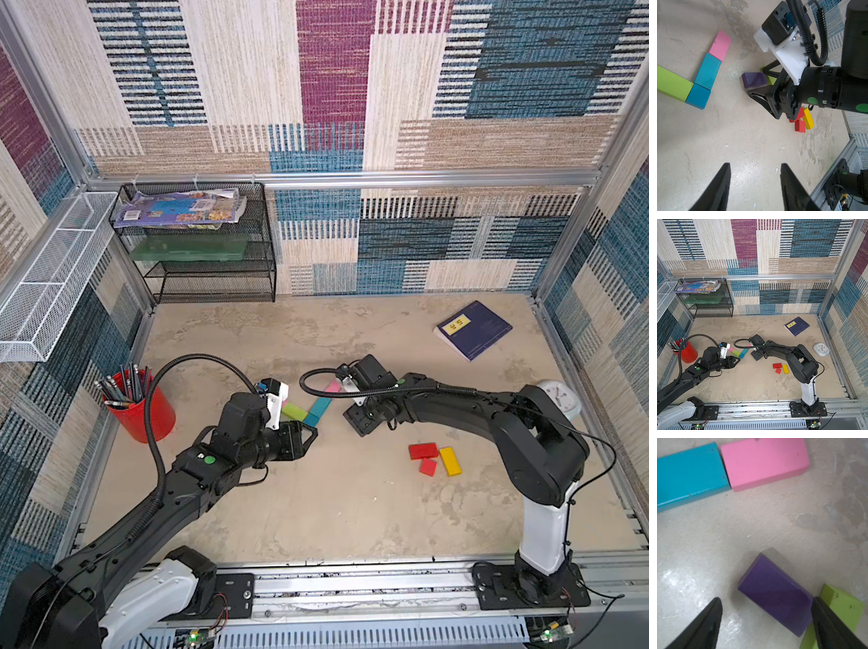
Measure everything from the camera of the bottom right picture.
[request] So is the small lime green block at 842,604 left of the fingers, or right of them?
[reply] right
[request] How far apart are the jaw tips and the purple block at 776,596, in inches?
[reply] approximately 0.4 inches
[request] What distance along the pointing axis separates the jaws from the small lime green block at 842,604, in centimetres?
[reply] approximately 0.8 centimetres
